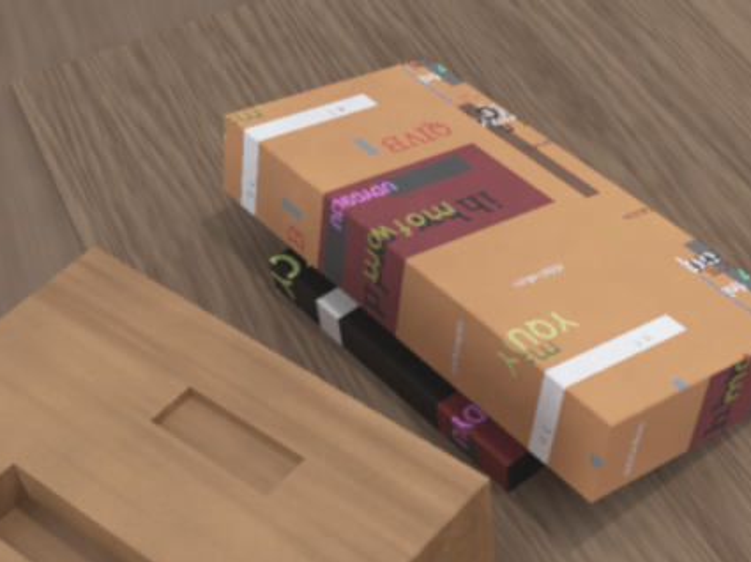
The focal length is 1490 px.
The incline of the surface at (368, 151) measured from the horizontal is 14°.
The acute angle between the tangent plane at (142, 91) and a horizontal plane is 0°.
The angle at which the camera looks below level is 44°.
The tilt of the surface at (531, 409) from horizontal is 76°.
